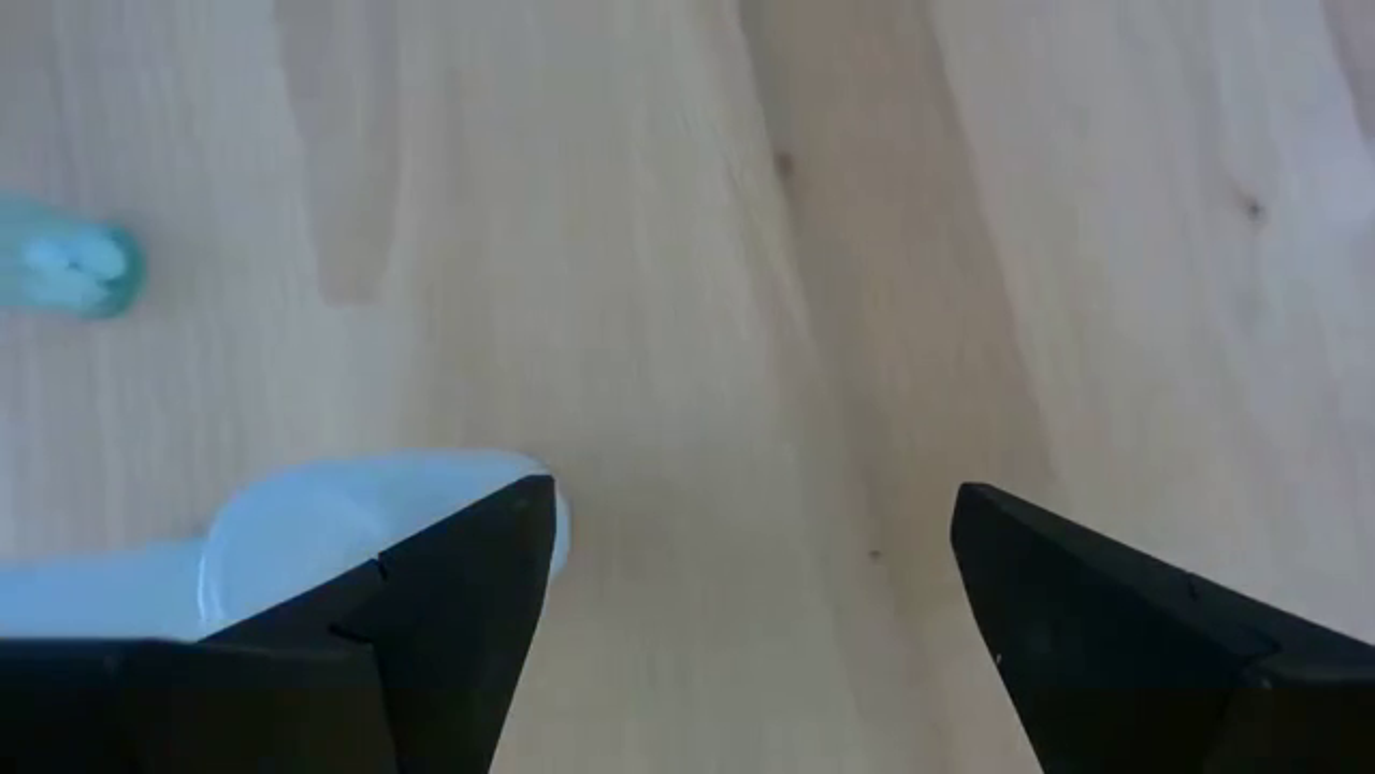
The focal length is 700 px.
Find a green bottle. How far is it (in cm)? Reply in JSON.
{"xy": [69, 263], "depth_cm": 14.8}
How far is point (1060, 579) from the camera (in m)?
0.080
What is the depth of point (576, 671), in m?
0.142
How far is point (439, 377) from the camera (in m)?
0.150
